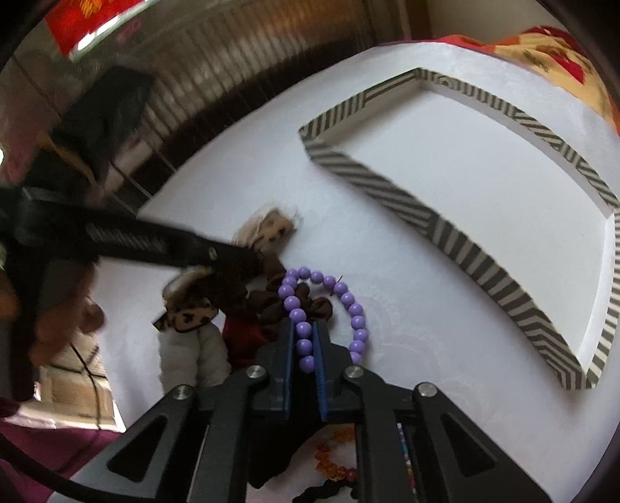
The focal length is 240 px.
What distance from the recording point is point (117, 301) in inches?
9.84

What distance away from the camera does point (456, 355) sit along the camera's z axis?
12.1cm

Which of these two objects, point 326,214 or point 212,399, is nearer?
point 212,399

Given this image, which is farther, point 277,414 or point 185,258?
point 185,258

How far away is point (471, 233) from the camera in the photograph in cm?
14.7

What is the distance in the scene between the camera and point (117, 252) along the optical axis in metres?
0.083

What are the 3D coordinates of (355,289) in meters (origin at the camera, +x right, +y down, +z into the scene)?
(0.040, 0.018, 0.163)

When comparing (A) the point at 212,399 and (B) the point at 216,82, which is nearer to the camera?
(A) the point at 212,399

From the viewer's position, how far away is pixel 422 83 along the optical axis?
21.7 centimetres

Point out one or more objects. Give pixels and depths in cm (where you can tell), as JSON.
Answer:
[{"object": "purple bead bracelet", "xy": [357, 313]}, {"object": "tray", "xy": [388, 194]}, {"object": "brown scrunchie", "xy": [271, 305], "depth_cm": 13.9}]

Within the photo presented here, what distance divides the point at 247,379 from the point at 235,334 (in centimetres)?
7.1

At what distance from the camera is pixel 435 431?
1.81 inches

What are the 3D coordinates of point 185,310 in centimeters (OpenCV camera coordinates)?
(-6.1, 2.5, 11.6)

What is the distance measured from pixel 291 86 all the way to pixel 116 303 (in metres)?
0.528

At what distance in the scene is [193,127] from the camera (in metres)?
0.367

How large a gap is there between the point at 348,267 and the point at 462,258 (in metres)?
0.083

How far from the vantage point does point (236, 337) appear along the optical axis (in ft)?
0.455

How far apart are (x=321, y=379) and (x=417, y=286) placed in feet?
0.345
